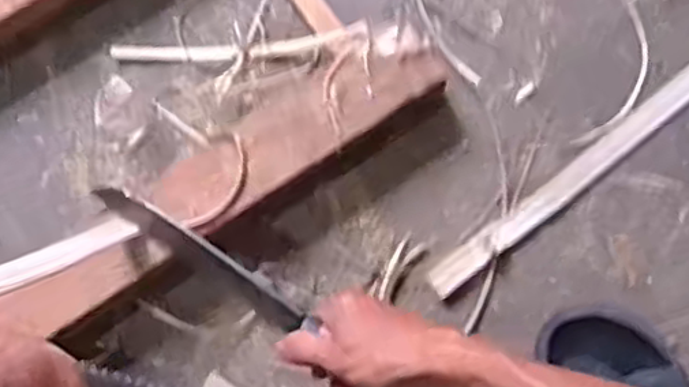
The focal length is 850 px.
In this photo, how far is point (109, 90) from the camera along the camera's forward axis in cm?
63.0

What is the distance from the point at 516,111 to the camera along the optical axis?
65.0 cm

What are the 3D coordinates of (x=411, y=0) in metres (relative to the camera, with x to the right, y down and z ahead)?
(0.054, -0.153, 0.667)

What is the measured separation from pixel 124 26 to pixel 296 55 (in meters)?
0.138

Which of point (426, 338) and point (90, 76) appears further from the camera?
point (90, 76)

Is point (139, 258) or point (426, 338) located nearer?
point (426, 338)

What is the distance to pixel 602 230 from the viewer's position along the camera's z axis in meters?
0.639

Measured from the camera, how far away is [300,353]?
529 millimetres

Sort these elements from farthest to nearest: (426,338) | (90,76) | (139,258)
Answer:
(90,76)
(139,258)
(426,338)

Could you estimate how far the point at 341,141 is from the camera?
2.023ft

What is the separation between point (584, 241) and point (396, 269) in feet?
0.478

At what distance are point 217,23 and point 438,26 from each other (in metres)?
0.175

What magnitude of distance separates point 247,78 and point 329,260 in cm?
15.6

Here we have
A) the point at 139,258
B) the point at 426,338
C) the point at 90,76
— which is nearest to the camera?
the point at 426,338

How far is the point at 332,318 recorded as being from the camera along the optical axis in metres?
0.532

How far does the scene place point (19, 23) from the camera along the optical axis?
650 mm

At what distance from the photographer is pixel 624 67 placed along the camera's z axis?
65.4 cm

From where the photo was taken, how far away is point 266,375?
0.639 m

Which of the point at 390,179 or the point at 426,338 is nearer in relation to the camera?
the point at 426,338

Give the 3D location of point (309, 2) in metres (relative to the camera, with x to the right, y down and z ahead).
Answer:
(-0.027, -0.150, 0.662)

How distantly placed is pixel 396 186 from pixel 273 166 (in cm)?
9.9

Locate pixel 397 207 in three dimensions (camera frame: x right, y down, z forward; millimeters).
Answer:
(42, 11, 653)

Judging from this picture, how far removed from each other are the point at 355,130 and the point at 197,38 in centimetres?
15.9
